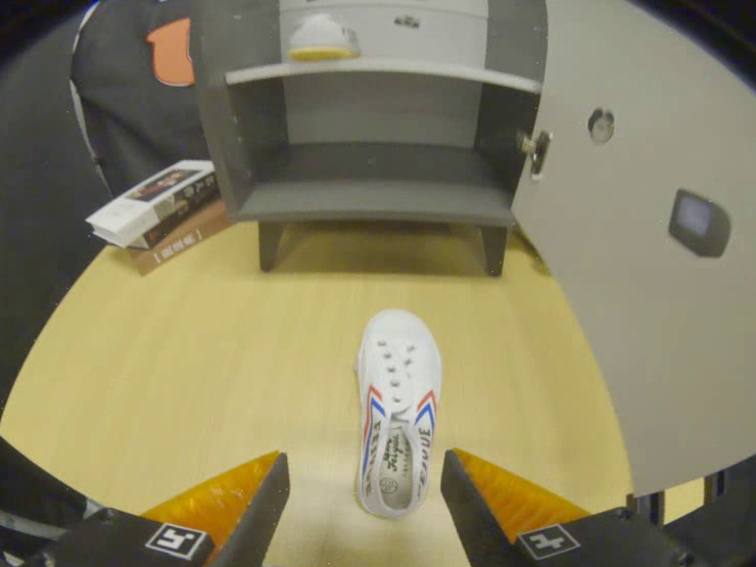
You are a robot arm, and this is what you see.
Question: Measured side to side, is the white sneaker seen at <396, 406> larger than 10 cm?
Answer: No

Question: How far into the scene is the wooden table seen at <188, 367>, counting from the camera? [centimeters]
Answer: 36.4 cm

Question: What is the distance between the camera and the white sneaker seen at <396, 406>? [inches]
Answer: 11.2 in

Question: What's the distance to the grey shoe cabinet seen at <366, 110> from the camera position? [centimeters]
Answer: 48.6 cm

